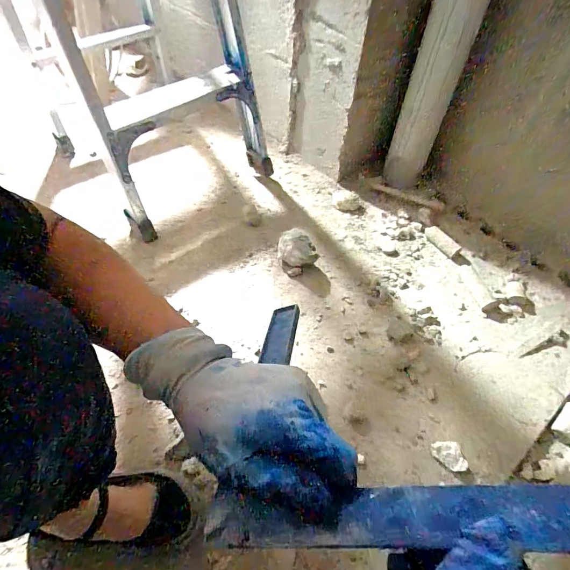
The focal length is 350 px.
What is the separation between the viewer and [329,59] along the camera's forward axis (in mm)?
857

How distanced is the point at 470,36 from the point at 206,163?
0.73 meters

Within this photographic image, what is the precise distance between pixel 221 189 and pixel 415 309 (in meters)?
0.63

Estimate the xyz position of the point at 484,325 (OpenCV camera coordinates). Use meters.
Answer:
(0.439, 0.089, 0.781)

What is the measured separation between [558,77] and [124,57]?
4.677ft

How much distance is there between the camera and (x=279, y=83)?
40.41 inches

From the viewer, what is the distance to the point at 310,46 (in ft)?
2.80

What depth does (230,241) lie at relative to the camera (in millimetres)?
899

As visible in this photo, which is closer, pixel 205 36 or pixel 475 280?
pixel 475 280

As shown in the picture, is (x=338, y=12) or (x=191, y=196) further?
(x=191, y=196)

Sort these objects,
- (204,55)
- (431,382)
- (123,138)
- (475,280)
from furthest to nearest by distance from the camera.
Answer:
1. (204,55)
2. (475,280)
3. (123,138)
4. (431,382)

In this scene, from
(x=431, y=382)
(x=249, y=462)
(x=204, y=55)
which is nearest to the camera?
(x=249, y=462)

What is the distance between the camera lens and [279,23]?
873 mm

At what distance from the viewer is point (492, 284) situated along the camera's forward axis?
2.746 feet

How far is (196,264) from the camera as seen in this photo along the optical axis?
852 mm

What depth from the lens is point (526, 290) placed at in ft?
2.73

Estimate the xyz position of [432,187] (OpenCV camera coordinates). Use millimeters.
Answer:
(401, -264, 966)

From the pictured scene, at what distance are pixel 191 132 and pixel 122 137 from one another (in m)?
0.49

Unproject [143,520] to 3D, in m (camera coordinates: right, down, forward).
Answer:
(-0.200, 0.332, 0.501)

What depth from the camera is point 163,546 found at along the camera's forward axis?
1.618 feet

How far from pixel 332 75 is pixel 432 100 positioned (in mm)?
275

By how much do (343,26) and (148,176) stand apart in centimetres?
64.7

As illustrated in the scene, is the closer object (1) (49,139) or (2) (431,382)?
(2) (431,382)
